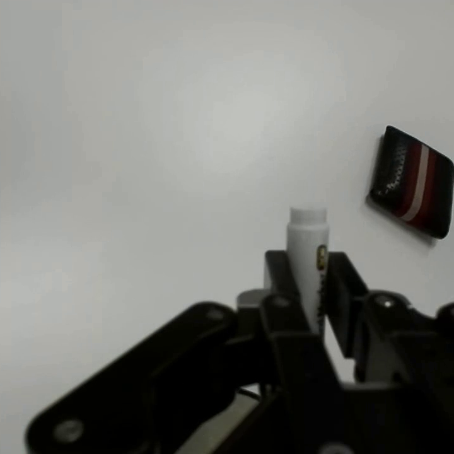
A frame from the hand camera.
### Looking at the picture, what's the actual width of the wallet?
About 3.5 inches.

